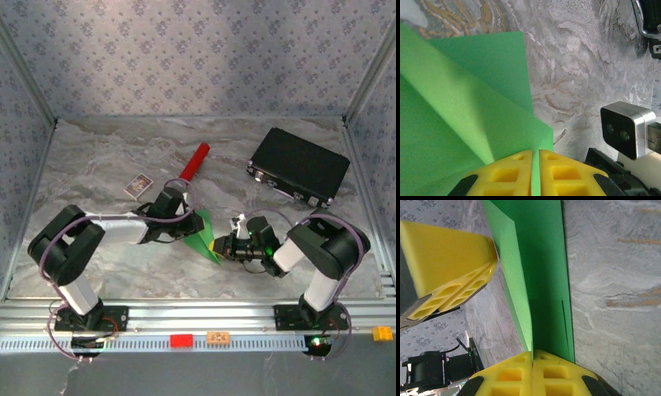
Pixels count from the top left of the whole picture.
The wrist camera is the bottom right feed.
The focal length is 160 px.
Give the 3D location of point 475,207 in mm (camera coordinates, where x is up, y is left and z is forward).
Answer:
(156, 97, 273)

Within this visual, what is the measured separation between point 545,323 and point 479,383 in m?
0.044

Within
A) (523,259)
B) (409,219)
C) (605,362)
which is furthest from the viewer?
(409,219)

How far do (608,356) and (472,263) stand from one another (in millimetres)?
75

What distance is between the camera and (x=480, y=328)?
0.340 meters

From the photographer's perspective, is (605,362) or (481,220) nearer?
(605,362)

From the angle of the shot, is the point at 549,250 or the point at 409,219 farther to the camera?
the point at 409,219

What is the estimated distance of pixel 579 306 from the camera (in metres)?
0.073

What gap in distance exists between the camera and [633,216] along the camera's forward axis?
0.049 meters

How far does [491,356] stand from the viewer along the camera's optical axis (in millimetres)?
258

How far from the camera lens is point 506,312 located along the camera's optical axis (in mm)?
168

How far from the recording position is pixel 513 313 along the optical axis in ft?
0.435

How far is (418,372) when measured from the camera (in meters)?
0.335

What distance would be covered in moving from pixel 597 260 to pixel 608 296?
0.015 meters

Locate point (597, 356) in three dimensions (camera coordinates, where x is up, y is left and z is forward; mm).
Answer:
(-25, -28, 66)

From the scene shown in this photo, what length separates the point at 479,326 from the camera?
1.128 ft

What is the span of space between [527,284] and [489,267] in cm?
2.5
